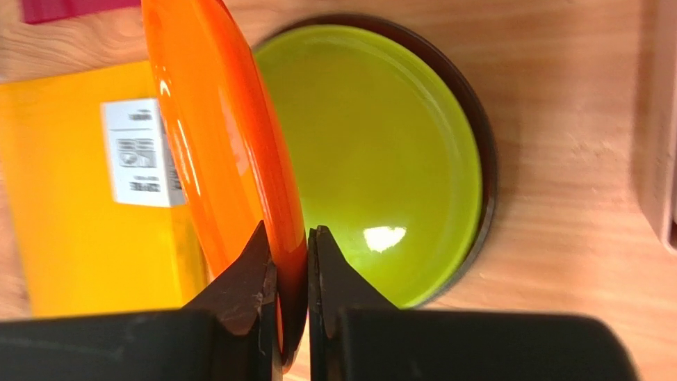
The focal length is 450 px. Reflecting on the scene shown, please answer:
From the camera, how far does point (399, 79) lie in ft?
0.661

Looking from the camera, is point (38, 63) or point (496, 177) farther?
point (38, 63)

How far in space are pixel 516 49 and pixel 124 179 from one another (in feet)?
0.823

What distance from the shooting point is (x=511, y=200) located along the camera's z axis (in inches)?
8.68

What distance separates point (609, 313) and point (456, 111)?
0.386 ft

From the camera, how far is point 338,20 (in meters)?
0.216

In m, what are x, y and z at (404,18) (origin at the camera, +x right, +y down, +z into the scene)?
(0.032, -0.084, 0.220)

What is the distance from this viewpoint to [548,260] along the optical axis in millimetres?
220

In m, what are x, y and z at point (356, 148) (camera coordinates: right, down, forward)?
(0.009, -0.021, 0.223)

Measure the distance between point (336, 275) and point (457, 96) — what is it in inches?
4.98

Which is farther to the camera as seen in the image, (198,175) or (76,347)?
(198,175)

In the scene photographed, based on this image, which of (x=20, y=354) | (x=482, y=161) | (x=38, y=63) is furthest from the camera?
(x=38, y=63)

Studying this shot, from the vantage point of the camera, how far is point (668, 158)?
0.157 meters

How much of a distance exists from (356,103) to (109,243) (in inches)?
8.92

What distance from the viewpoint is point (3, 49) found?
1.161 ft

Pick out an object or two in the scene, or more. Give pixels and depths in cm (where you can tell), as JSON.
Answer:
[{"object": "orange plate", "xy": [205, 98]}, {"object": "lime green plate", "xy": [372, 150], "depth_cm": 22.0}]

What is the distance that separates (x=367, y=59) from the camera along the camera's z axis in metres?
0.204

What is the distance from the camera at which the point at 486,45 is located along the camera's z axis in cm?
20.9
